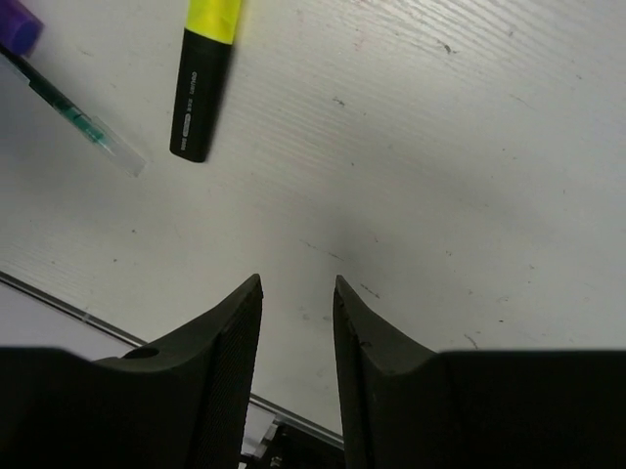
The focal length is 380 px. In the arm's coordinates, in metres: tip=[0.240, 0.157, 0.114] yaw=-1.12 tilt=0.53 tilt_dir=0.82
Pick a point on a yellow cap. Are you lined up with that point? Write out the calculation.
Yellow cap: at (211, 19)
Going straight down, the gripper lands at: (338, 203)
Gap right in the image ≈ -0.067 m
Gap up in the image ≈ 0.103 m
Image right, in the arm's axes = (cos(yaw), sin(yaw)) = (cos(-1.12), sin(-1.12)) = (0.436, -0.900)
Image up, in the arm's axes = (-sin(yaw), cos(yaw)) = (0.900, 0.436)
Move = gap right * image right + gap up * image up = -0.067 * (0.436, -0.900) + 0.103 * (0.900, 0.436) = (0.063, 0.105) m
Target = tip + move = (0.240, 0.157) + (0.063, 0.105) = (0.303, 0.262) m
Length of the move = sqrt(0.063^2 + 0.105^2) = 0.122 m
Lined up (within 0.02 m)? 0.122 >= 0.02, so no
